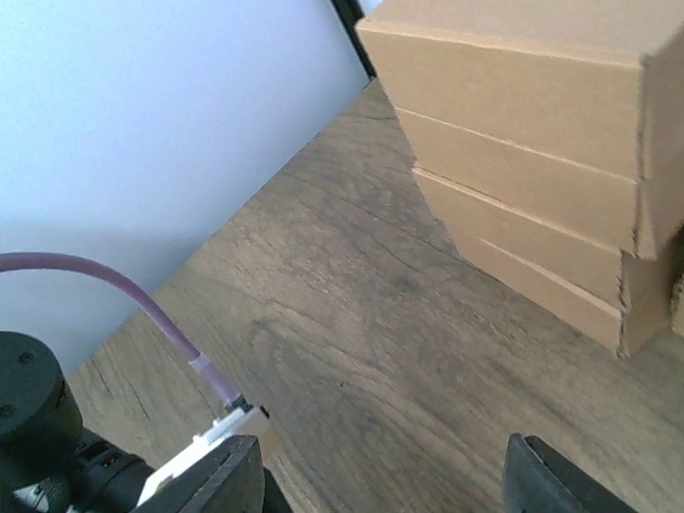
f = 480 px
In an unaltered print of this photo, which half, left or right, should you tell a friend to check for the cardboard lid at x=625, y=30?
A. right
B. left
A. right
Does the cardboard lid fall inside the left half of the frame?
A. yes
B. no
B. no
